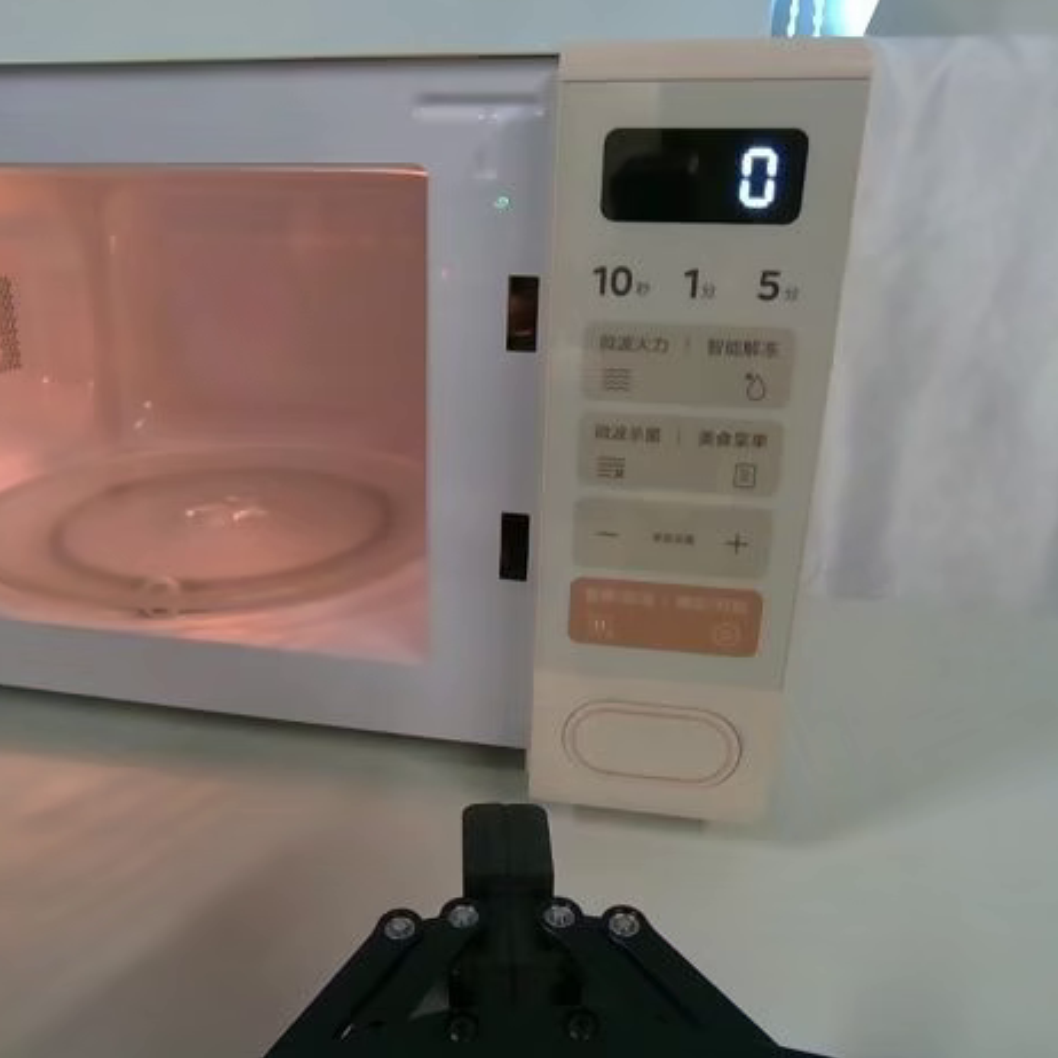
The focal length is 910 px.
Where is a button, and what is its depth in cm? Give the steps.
Location: (676, 745)
Edge pixels: (563, 732), (741, 753)
Size in pixels = sqrt((741 - 563)^2 + (753 - 732)^2) = 179 px
True size: about 5.7 cm
Distance from the camera = focal length * true size / size in pixels = 910 * 5.7 / 179 = 29.0 cm
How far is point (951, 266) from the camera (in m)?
0.509
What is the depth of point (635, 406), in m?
0.260
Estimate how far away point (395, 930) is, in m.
0.135
